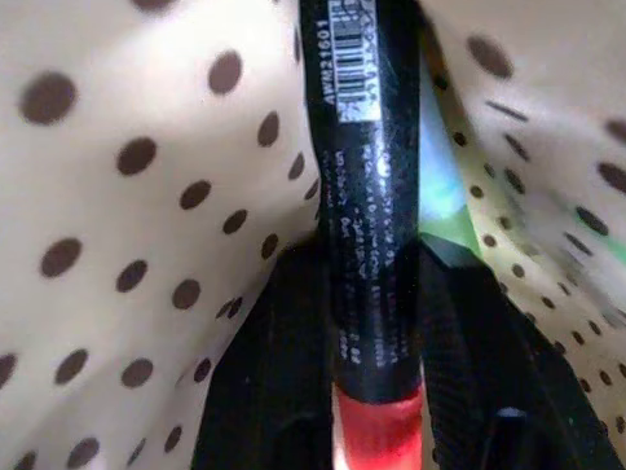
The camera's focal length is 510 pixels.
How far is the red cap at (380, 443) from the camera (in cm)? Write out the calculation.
Real size ≈ 1.8 cm
Edges: (344, 444), (420, 443)
Apparent size = √((420 - 344)² + (444 - 443)²) = 76 px
Distance from the camera = focal length · real size / apparent size = 510 · 1.8 / 76 = 12.1 cm
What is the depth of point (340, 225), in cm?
8.9
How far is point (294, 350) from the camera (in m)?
0.068
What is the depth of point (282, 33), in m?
0.065
